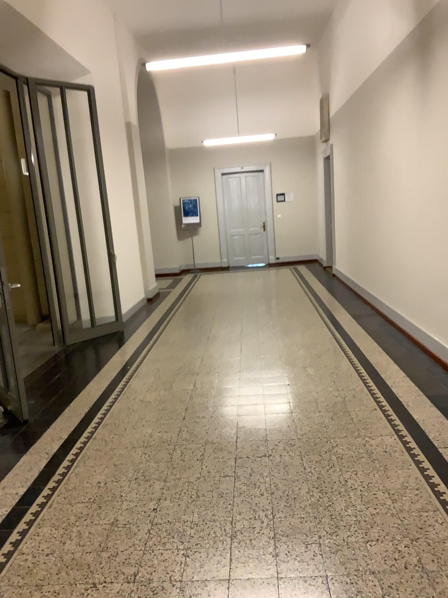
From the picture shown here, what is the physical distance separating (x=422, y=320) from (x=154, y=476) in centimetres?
314

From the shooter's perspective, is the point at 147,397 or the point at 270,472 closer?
the point at 270,472

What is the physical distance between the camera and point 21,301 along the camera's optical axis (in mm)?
3857

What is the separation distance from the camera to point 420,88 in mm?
4500

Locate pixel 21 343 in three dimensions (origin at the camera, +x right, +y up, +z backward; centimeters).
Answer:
(-154, -39, -381)

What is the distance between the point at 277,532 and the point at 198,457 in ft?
2.80

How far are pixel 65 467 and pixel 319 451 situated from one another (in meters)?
1.57

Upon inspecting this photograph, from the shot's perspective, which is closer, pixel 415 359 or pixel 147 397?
pixel 147 397

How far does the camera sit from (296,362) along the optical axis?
4.75 meters

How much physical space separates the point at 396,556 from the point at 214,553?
2.58 ft

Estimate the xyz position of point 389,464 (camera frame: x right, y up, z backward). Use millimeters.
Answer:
(950, -982, -2844)

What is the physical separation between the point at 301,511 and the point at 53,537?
1.22 m

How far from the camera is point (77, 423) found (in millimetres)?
3740

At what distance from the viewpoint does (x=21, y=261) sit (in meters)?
3.89

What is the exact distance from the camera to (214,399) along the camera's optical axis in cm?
399

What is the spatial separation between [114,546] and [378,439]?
5.64 feet

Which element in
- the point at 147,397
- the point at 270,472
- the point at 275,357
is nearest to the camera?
the point at 270,472

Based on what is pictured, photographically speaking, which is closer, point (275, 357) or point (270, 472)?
point (270, 472)

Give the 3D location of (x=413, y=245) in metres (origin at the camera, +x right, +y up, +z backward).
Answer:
(1.86, 0.46, -4.89)

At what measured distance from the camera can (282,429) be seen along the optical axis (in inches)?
133

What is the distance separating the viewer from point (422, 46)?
4.38 m

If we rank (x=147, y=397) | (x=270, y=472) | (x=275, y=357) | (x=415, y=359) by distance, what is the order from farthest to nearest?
(x=275, y=357) → (x=415, y=359) → (x=147, y=397) → (x=270, y=472)

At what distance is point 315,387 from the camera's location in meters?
4.09
